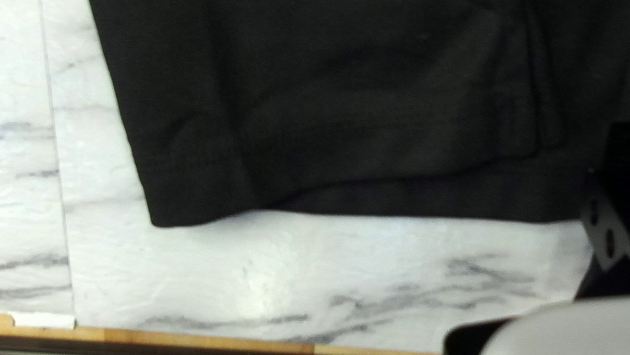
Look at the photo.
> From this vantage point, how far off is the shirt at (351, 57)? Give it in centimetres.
Approximately 19.7 centimetres.
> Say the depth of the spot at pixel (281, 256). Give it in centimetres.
The spot at pixel (281, 256) sits about 24.3 centimetres away.
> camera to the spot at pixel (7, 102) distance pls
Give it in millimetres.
219 millimetres, roughly.
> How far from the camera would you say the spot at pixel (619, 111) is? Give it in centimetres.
Roughly 19.9 centimetres.
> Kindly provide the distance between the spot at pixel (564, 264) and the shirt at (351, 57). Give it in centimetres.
12.0 centimetres
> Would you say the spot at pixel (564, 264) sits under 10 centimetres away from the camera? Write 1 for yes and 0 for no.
0
